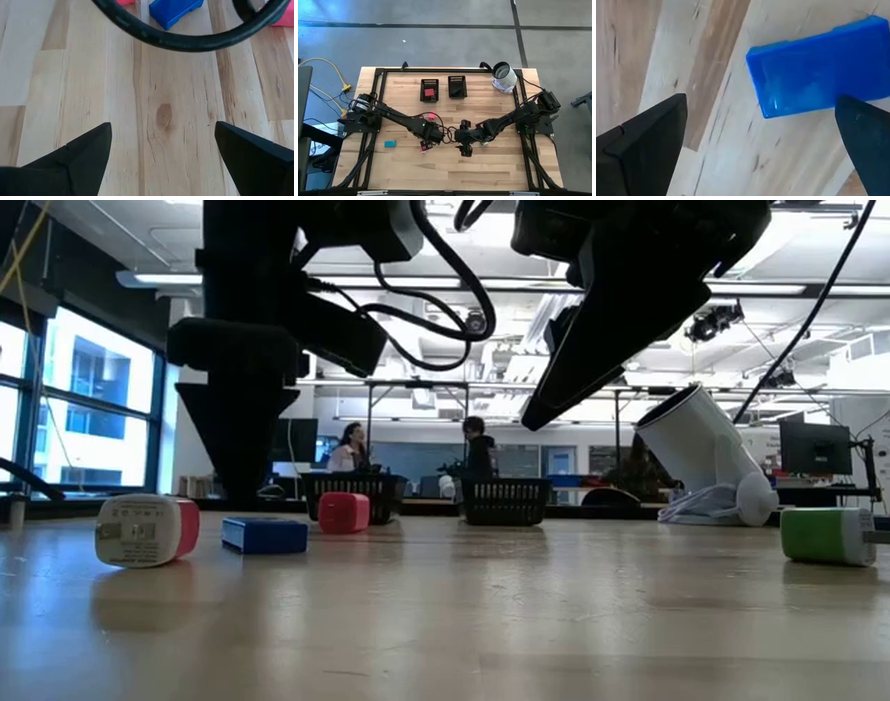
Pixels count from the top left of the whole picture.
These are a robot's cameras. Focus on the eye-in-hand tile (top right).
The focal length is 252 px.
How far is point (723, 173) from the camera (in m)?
0.162
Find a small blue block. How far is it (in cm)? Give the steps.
Location: (823, 76)
Opposite edges: (815, 34), (833, 106)
Size in pixels = sqrt((833 - 815)^2 + (106 - 34)^2) = 74 px
True size: about 3.4 cm
Depth = focal length * true size / size in pixels = 252 * 3.4 / 74 = 11.6 cm
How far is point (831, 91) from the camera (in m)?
0.112
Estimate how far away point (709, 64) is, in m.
0.139
